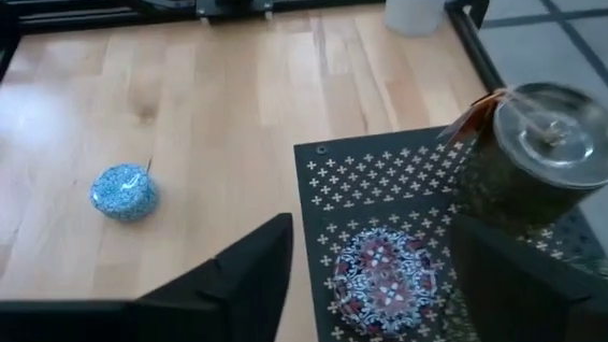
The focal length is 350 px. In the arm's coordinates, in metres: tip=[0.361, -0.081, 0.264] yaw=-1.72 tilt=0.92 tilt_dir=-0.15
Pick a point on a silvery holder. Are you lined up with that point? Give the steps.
Silvery holder: pixel (543, 146)
Where the gripper would land if lowered vertically: (360, 301)
Error right in the picture ≈ 0.106 m
Error up in the picture ≈ 0.078 m
Picture right, in the arm's axes = (cos(yaw), sin(yaw)) = (cos(-1.72), sin(-1.72)) = (-0.149, -0.989)
Picture up, in the arm's axes = (-sin(yaw), cos(yaw)) = (0.989, -0.149)
Move = error right * picture right + error up * picture up = 0.106 * (-0.149, -0.989) + 0.078 * (0.989, -0.149) = (0.061, -0.116) m
New position = tip + move = (0.361, -0.081) + (0.061, -0.116) = (0.422, -0.197) m
Distance to move = sqrt(0.061^2 + (-0.116)^2) = 0.131 m
Lined up (within 0.02 m)? 0.131 >= 0.02, so no
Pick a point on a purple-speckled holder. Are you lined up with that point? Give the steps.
Purple-speckled holder: pixel (381, 281)
Where the gripper would land if lowered vertically: (360, 301)
Error right in the picture ≈ 0.013 m
Error up in the picture ≈ 0.011 m
Picture right, in the arm's axes = (cos(yaw), sin(yaw)) = (cos(-1.72), sin(-1.72)) = (-0.149, -0.989)
Picture up, in the arm's axes = (-sin(yaw), cos(yaw)) = (0.989, -0.149)
Move = error right * picture right + error up * picture up = 0.013 * (-0.149, -0.989) + 0.011 * (0.989, -0.149) = (0.009, -0.014) m
New position = tip + move = (0.361, -0.081) + (0.009, -0.014) = (0.370, -0.095) m
Distance to move = sqrt(0.009^2 + (-0.014)^2) = 0.017 m
Lined up (within 0.02 m)? 0.017 < 0.02, so yes
